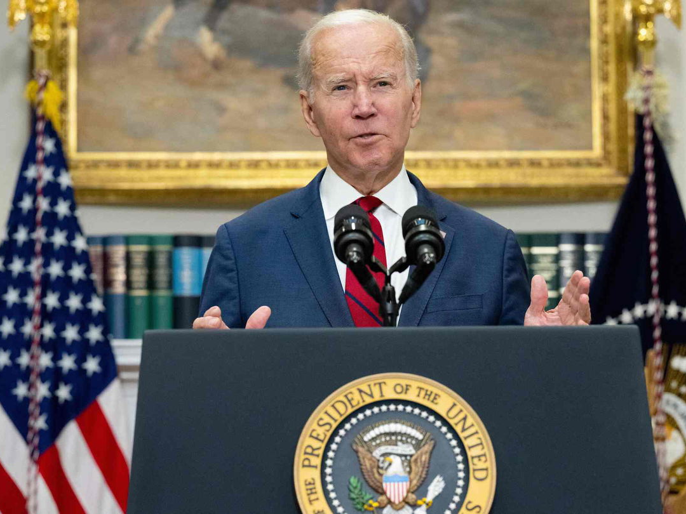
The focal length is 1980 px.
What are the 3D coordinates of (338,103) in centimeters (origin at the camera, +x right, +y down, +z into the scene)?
(-1, -34, 435)

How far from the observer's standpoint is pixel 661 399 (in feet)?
24.7

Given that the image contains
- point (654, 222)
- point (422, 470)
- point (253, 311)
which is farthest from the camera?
point (654, 222)

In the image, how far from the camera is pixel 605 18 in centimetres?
856

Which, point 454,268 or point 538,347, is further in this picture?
point 454,268

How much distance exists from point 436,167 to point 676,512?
181 cm

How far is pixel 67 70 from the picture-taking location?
8.33 m

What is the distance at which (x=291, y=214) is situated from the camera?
4384mm

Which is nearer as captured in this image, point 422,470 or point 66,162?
point 422,470

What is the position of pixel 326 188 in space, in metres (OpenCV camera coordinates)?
(-0.04, -0.16, 4.50)

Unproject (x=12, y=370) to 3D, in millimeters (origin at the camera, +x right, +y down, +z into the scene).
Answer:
(-1298, 445, 7767)

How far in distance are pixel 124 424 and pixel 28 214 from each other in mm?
929

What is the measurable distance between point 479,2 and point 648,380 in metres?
1.87

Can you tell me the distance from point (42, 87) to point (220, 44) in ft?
3.07

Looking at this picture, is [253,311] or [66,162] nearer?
[253,311]

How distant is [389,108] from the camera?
4.32 meters

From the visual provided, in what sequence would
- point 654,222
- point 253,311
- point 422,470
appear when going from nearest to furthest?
1. point 422,470
2. point 253,311
3. point 654,222

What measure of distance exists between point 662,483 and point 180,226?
7.74 feet

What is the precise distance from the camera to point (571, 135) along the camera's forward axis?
850 centimetres

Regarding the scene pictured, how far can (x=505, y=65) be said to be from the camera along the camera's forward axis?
857cm

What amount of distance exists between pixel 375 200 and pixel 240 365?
1.75 meters

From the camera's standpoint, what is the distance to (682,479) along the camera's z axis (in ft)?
25.2

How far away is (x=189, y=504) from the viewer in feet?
8.48
